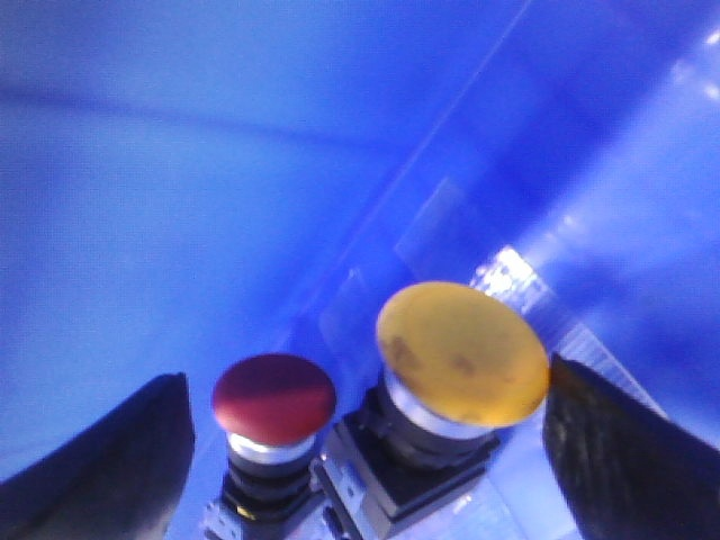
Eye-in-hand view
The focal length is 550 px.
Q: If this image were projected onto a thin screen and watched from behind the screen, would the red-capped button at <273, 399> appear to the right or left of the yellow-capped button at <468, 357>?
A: Right.
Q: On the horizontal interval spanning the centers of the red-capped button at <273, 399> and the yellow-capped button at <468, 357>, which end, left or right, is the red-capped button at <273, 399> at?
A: Left.
